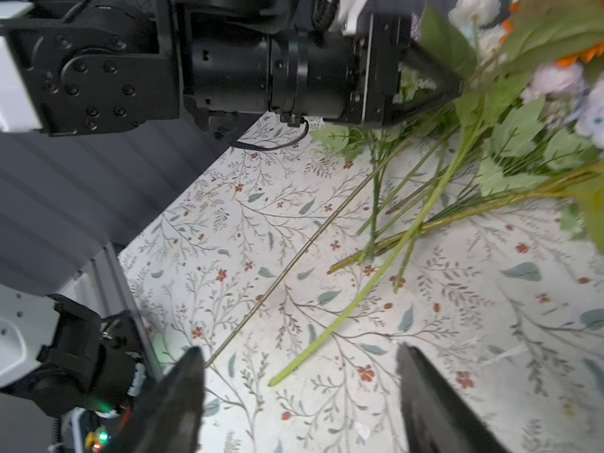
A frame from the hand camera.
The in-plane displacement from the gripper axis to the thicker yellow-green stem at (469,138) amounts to 19.3 centimetres right and 3.0 centimetres down.
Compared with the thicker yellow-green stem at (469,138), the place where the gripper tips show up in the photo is lower.
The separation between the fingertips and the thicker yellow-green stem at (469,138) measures 34.3 centimetres.
